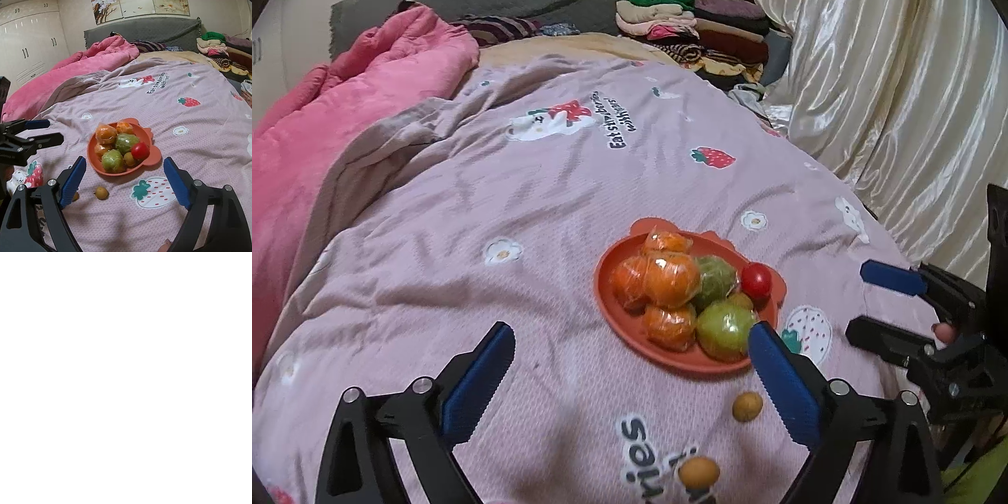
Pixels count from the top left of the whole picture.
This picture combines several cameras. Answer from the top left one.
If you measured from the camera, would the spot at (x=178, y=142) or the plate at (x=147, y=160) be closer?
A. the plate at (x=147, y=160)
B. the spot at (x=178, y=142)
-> A.
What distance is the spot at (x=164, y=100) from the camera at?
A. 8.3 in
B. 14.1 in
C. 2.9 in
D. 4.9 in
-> B.
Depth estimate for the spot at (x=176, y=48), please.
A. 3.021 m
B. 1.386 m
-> B.
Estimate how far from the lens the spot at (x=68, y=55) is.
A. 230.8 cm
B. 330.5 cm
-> A.
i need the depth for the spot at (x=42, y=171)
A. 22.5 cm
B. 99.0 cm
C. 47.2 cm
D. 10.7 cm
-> A.
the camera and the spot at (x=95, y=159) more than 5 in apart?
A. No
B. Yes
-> B.
